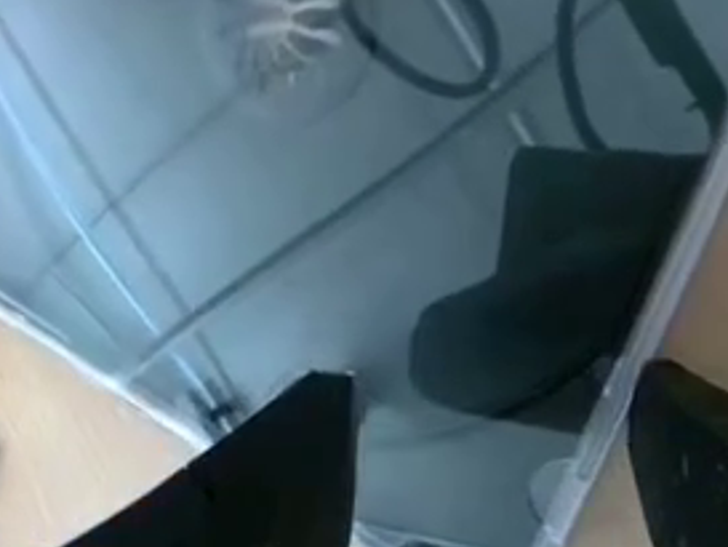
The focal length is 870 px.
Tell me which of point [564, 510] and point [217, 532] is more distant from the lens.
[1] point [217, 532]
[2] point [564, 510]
[2]
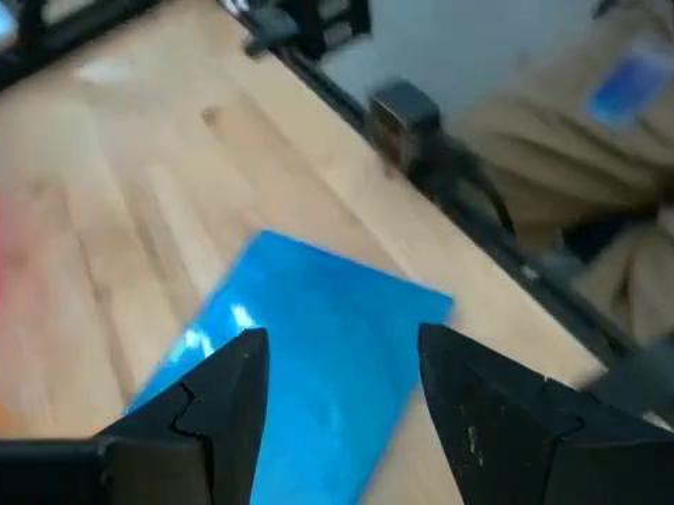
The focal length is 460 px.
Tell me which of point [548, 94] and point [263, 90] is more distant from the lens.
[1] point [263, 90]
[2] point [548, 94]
[2]
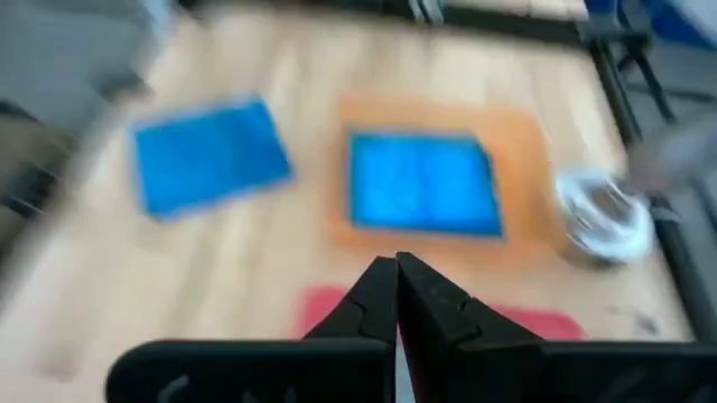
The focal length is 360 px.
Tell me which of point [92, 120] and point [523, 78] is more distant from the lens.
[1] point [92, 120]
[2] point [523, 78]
[2]
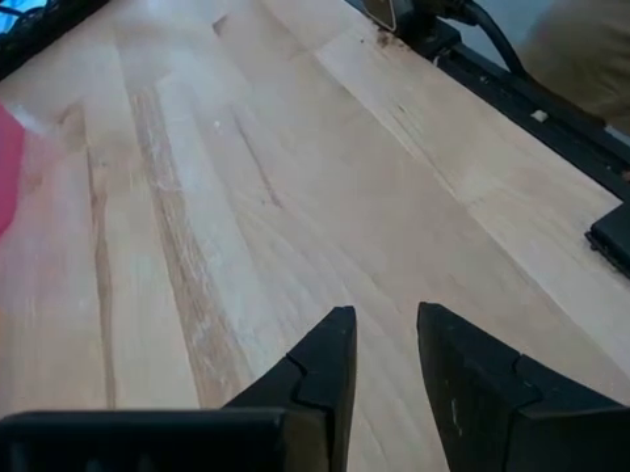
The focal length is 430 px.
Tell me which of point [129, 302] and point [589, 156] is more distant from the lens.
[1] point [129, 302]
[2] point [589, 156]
[1]
